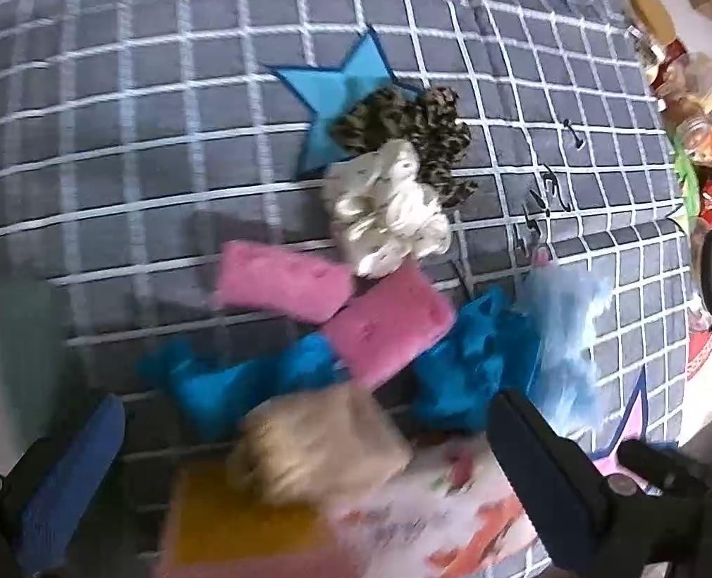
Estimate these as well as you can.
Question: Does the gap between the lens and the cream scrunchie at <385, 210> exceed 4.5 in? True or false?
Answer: True.

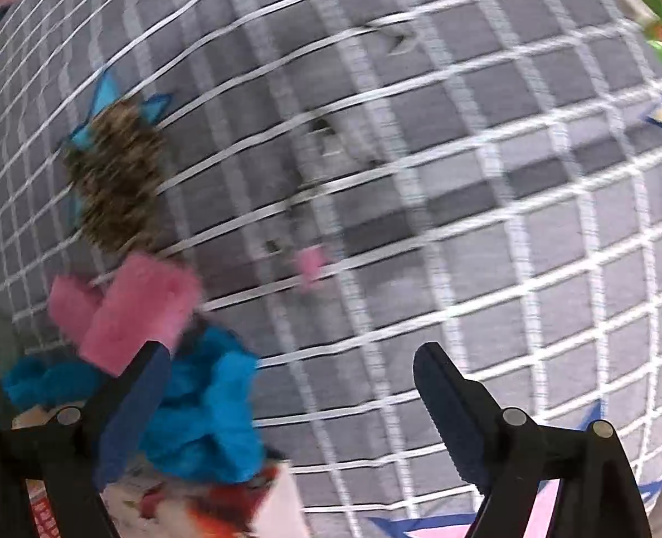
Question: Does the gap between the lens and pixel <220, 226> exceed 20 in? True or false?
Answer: False.

